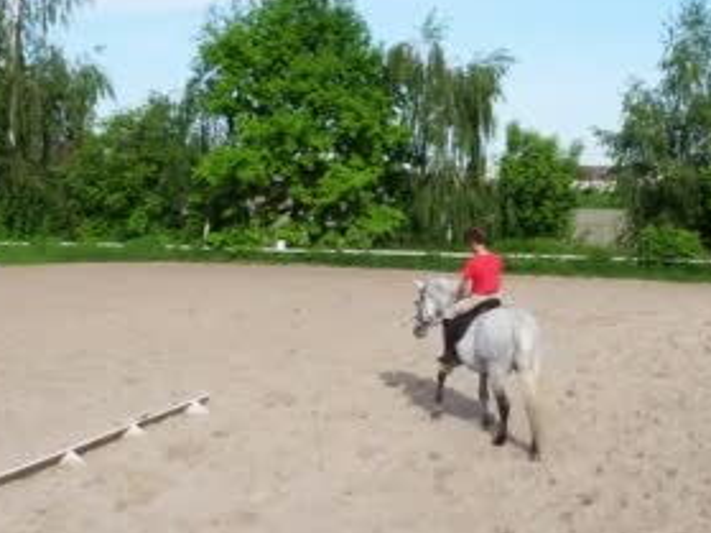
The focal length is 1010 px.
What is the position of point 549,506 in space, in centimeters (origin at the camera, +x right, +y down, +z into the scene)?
(137, 170, 704)

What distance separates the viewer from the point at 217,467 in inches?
326

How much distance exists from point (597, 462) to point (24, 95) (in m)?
34.8

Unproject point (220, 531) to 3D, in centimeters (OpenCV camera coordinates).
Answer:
(-87, 173, 669)

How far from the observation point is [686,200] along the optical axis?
31.9 m

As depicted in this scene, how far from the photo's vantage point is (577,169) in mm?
37350

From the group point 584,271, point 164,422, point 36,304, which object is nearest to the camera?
point 164,422

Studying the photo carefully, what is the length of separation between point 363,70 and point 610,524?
30.7m

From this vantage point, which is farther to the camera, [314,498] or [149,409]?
[149,409]

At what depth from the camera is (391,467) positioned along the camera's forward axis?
27.0ft

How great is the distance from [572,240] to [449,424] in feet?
87.2

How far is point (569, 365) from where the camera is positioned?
42.6ft

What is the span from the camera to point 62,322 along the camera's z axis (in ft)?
58.7

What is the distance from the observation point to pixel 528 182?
119ft

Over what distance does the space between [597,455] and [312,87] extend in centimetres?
2776

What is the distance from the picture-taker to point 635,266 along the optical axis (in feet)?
95.5

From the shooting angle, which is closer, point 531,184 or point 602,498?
point 602,498

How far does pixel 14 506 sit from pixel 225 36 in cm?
3057

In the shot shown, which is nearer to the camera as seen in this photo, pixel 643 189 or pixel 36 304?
pixel 36 304

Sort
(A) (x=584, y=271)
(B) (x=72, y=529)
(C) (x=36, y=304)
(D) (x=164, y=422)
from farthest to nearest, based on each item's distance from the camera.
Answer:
1. (A) (x=584, y=271)
2. (C) (x=36, y=304)
3. (D) (x=164, y=422)
4. (B) (x=72, y=529)

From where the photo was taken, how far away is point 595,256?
30712 millimetres

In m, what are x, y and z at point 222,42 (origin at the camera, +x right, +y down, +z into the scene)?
(-4.65, -7.96, 36.20)

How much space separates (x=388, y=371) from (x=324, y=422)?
123 inches
